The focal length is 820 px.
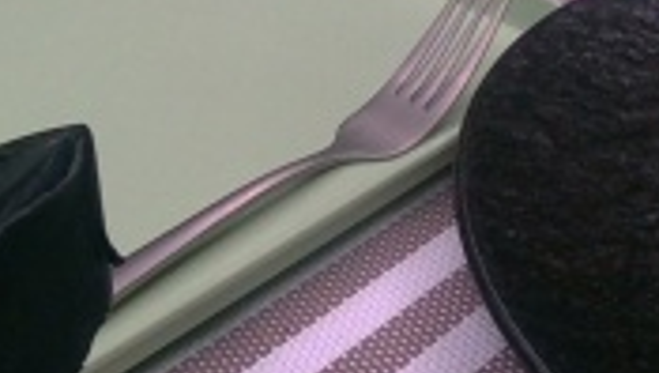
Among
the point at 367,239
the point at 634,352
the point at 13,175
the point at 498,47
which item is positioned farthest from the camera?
the point at 498,47

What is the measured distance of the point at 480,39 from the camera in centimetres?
25.2

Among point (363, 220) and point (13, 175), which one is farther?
point (363, 220)

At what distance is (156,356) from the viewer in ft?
0.590

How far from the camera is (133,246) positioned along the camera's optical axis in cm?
20.4

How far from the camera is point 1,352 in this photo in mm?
75

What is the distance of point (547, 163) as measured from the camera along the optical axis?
0.181 m

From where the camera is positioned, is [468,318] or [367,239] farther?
[367,239]

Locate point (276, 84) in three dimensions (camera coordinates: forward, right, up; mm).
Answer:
(249, -15, 31)

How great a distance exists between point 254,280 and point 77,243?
101 millimetres

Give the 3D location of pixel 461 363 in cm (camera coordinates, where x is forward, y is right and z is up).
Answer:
(16.6, 2.7, -3.5)

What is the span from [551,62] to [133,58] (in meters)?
0.139

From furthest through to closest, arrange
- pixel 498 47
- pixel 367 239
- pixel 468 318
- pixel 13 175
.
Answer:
pixel 498 47 > pixel 367 239 > pixel 468 318 > pixel 13 175

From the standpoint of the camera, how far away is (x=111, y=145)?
23.6 centimetres

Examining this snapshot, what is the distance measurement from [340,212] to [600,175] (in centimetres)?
6.0

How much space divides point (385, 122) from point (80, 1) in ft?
0.482

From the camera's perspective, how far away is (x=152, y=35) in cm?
28.3

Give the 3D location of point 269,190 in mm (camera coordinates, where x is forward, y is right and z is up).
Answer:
(209, -14, -1)

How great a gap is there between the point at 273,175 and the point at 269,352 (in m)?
0.051

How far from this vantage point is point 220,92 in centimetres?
25.1

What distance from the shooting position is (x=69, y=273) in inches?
3.31

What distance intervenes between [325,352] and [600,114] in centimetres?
8.8

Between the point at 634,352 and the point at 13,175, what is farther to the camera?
the point at 634,352
